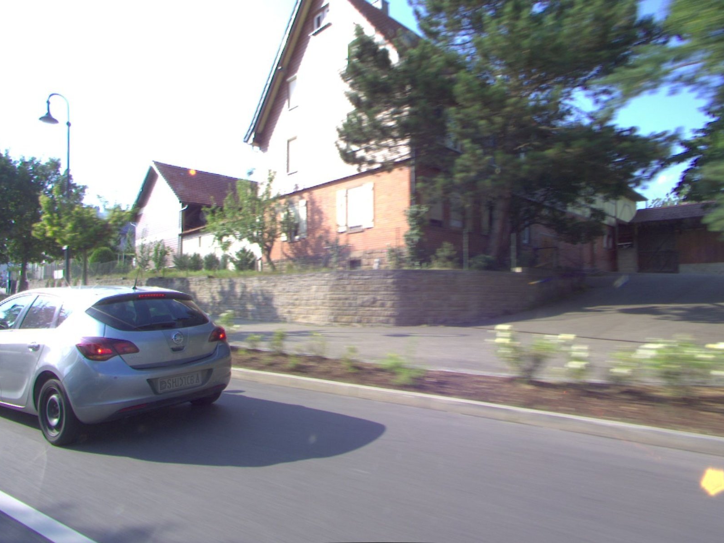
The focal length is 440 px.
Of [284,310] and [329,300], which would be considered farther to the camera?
[284,310]

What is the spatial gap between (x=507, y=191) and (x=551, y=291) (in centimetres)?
493

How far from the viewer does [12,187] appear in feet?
63.8

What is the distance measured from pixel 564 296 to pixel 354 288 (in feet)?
27.0

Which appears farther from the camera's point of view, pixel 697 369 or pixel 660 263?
pixel 660 263

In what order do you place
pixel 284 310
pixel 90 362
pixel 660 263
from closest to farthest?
pixel 90 362 < pixel 284 310 < pixel 660 263

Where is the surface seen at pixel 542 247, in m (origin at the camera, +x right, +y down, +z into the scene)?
(9.55, -1.19, 23.09)

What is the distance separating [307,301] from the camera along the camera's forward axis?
1512 cm

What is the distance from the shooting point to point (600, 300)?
15.5m

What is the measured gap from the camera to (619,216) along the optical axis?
3201 centimetres

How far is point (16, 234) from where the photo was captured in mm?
18504

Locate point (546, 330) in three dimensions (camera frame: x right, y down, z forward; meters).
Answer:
(4.86, 1.47, 11.47)

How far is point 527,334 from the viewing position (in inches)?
430

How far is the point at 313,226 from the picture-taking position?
65.7 feet

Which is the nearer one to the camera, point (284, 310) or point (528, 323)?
point (528, 323)

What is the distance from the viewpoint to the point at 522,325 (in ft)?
40.3

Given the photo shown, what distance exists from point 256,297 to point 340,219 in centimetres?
455

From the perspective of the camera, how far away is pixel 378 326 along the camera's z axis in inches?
516

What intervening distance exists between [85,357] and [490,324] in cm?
1085

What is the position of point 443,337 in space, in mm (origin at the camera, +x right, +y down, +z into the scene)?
(1955, 1511, 10537)

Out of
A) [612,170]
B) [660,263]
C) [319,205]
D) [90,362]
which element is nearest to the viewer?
[90,362]

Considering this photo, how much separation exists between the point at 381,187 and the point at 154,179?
2703cm

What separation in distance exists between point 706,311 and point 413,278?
8239mm
